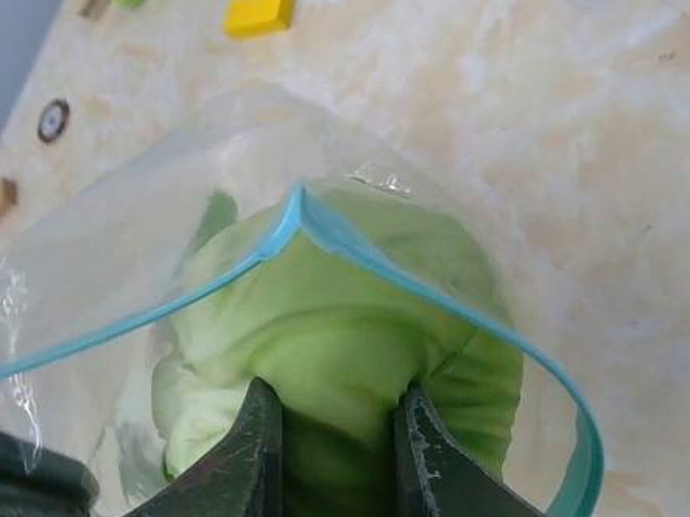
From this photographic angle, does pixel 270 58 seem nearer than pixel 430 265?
No

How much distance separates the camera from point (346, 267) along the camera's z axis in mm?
136

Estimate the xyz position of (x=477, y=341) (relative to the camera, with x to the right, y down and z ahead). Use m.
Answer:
(0.029, 0.018, 0.143)

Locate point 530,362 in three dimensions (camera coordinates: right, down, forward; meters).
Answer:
(0.083, 0.047, 0.298)

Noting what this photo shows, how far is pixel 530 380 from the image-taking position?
295mm

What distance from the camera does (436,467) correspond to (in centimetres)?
9.1

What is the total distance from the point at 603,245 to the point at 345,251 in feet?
0.635

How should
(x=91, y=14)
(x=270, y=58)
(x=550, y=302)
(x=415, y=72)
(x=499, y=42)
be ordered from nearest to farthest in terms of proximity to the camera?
1. (x=550, y=302)
2. (x=499, y=42)
3. (x=415, y=72)
4. (x=270, y=58)
5. (x=91, y=14)

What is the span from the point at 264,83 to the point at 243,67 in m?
0.027

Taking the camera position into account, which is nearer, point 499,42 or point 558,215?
point 558,215

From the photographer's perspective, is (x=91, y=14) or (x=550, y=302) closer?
(x=550, y=302)

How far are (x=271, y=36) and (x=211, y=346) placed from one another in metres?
0.360

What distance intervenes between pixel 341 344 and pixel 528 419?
7.49 inches

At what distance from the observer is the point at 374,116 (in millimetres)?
390

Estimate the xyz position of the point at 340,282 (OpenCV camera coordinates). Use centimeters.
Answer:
(-0.1, 0.5, 13.4)

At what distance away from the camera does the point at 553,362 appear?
0.926 ft

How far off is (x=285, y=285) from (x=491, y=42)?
0.268 meters

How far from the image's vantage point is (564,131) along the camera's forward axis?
320 mm

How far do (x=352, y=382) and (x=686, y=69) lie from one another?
0.251m

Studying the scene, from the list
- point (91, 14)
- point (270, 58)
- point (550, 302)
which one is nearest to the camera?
point (550, 302)

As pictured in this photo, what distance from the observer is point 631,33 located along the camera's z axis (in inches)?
12.38

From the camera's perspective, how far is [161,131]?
50.0 cm

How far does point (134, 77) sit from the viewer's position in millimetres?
541
